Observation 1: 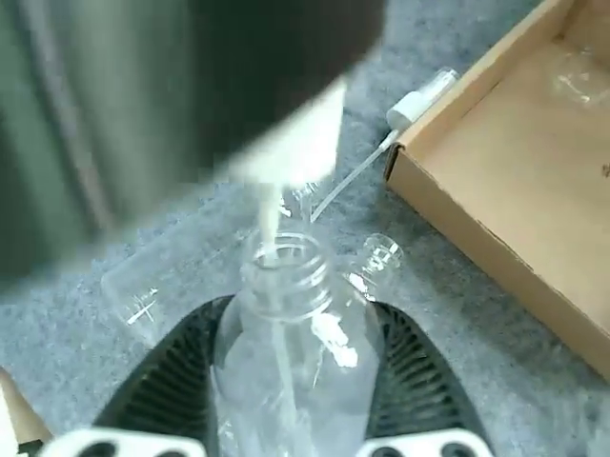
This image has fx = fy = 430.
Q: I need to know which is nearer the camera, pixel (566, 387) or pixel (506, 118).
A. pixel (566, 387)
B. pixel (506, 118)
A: A
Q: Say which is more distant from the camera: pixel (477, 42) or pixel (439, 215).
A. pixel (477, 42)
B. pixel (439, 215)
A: A
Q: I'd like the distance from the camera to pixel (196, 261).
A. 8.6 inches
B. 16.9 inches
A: A
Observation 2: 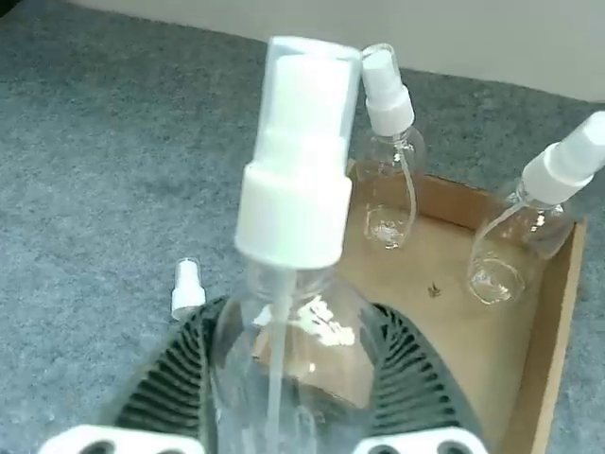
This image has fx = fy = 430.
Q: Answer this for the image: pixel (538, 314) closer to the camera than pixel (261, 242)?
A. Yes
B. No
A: B
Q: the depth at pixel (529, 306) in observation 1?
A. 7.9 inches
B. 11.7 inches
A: A
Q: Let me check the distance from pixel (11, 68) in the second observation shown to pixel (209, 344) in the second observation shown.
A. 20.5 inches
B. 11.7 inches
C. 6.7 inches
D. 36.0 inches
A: A
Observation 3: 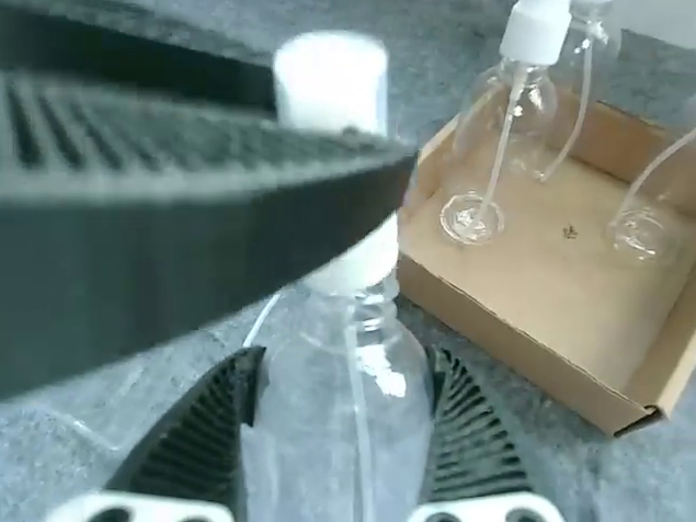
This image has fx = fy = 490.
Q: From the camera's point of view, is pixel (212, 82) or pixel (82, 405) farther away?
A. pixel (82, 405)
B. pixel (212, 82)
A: A
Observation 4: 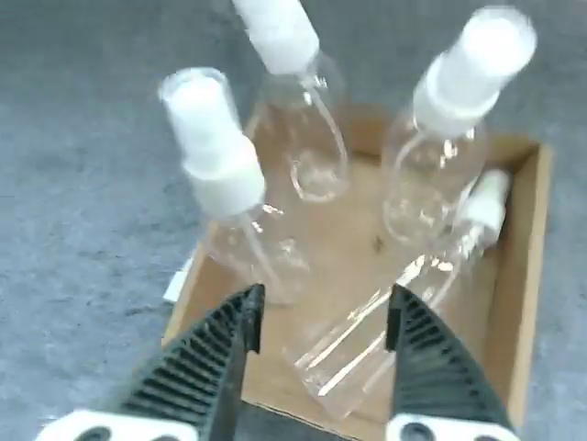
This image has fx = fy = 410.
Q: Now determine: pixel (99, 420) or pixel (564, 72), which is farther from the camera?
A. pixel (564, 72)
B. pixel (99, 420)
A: A
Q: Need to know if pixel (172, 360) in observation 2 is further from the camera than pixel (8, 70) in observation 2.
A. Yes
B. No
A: B
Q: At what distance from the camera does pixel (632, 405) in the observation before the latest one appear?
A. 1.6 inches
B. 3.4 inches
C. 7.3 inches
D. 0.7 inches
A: C
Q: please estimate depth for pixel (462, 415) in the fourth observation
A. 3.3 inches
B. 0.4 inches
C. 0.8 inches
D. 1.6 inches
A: A
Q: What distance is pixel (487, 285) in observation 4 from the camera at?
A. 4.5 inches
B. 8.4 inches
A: B
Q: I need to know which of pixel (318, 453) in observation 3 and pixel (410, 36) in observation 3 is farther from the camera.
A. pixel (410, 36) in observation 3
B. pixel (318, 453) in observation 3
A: A
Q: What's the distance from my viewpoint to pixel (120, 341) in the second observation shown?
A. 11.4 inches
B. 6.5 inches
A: A
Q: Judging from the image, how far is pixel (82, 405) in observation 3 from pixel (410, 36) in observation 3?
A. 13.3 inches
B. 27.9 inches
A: A
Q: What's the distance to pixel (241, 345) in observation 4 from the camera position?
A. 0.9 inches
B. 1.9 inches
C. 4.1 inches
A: C
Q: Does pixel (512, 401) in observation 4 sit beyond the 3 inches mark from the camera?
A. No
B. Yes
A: B
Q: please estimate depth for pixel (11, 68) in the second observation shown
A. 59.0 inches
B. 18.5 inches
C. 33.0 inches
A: B
